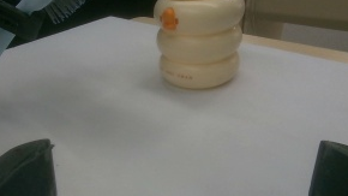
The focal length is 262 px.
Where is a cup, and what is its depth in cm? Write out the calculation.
Location: (198, 36)
Opposite edges: (156, 38), (241, 38)
Size in pixels = 241 - 156 = 85 px
Physical size: about 9.9 cm
Distance = focal length * physical size / size in pixels = 262 * 9.9 / 85 = 30.5 cm
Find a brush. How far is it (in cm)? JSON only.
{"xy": [2, 34], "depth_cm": 26.8}
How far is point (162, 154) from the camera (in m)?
0.235
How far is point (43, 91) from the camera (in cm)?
35.4
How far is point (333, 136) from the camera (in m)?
0.236
